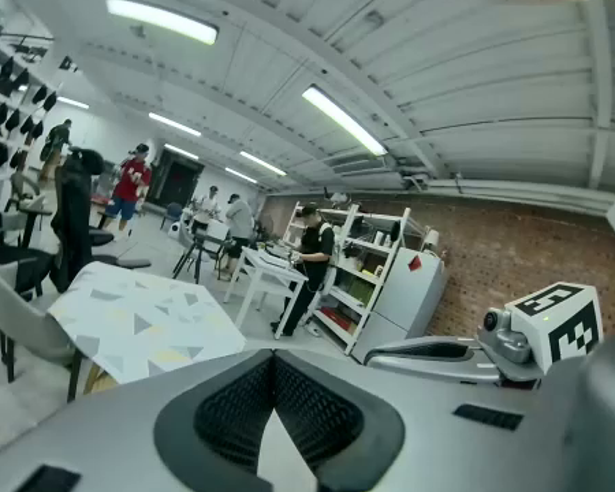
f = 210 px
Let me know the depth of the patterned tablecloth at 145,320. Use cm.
around 50.3cm
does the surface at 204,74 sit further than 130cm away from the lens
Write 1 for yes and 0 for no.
1
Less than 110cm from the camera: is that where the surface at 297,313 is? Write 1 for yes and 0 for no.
0
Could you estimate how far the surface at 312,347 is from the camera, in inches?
around 91.7in
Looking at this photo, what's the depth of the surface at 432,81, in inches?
around 58.4in
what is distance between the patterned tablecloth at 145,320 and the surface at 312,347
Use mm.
around 2152mm
